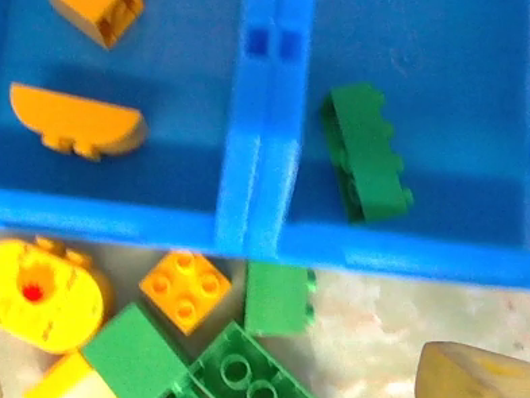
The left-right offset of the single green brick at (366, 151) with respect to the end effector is 7.4 cm to the right.
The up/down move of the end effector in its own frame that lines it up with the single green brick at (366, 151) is 2.0 cm down.
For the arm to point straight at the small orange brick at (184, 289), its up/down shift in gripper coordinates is 8.1 cm down.
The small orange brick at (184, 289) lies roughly 15.3 cm from the fingertips.
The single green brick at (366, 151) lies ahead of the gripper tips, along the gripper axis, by 14.9 cm.
